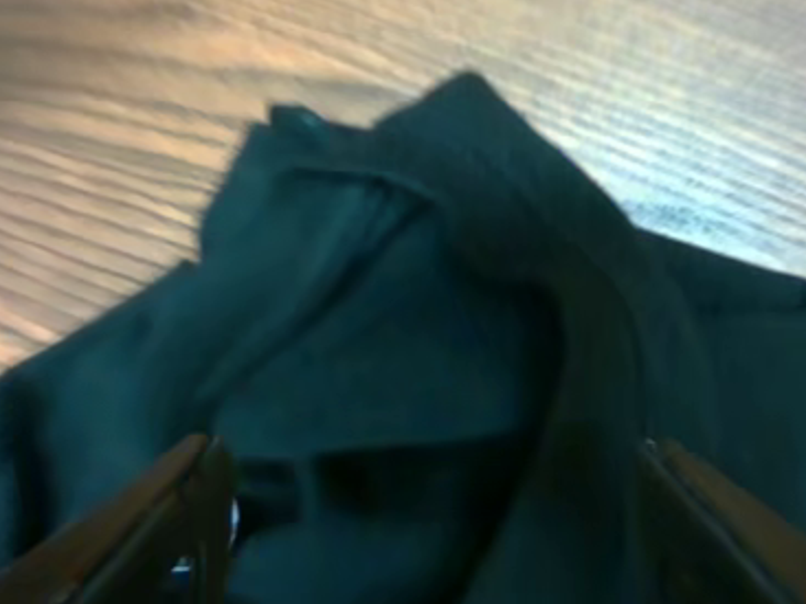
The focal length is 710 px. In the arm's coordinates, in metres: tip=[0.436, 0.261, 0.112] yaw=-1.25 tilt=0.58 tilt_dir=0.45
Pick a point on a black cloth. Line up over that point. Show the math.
Black cloth: pixel (431, 337)
Going straight down, the gripper lands at: (458, 400)
Error right in the image ~ -0.008 m
Error up in the image ~ 0.015 m
Image right, in the arm's axes = (cos(yaw), sin(yaw)) = (cos(-1.25), sin(-1.25)) = (0.315, -0.949)
Image up, in the arm's axes = (-sin(yaw), cos(yaw)) = (0.949, 0.315)
Move = error right * image right + error up * image up = -0.008 * (0.315, -0.949) + 0.015 * (0.949, 0.315) = (0.012, 0.012) m
Goal = tip + move = (0.436, 0.261) + (0.012, 0.012) = (0.448, 0.273) m
Distance to move = sqrt(0.012**2 + 0.012**2) = 0.017 m
Lined up already (within 0.02 m)? 0.017 < 0.02, so yes
